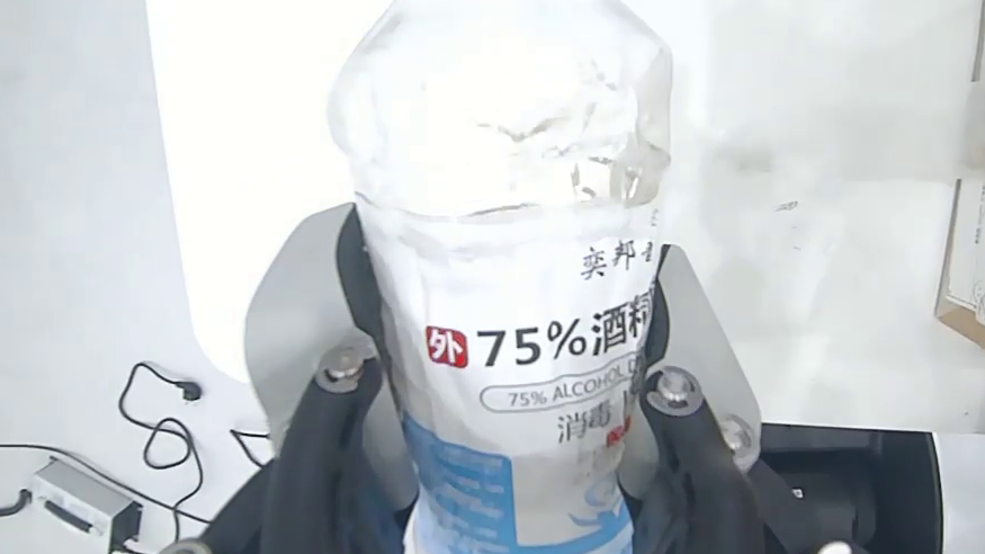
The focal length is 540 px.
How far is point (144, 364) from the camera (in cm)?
113.7
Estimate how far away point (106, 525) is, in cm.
121.8
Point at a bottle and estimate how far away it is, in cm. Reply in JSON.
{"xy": [503, 115], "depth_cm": 7.9}
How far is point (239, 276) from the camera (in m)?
0.31
